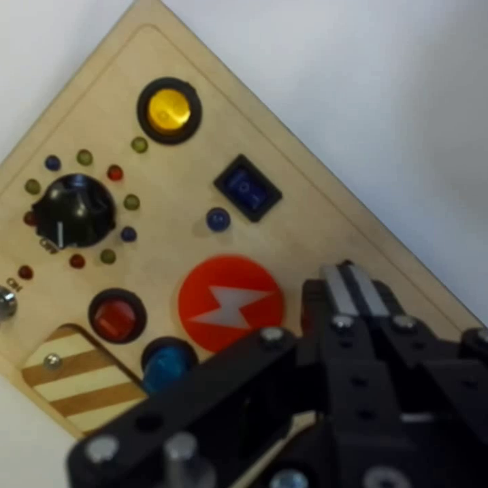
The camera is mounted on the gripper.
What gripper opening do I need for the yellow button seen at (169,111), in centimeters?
1.4
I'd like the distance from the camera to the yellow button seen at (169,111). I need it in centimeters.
17.0
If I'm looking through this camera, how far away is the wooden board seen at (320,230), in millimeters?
177
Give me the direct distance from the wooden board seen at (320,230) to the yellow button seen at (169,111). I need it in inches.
2.6
